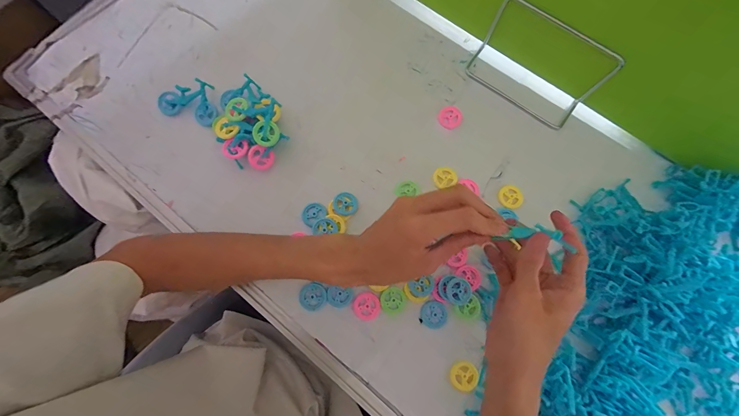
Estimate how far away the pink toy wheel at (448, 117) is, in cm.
40.5
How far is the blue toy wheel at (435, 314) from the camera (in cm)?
35.0
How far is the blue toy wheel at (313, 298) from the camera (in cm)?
35.0
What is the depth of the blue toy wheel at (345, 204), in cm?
37.2
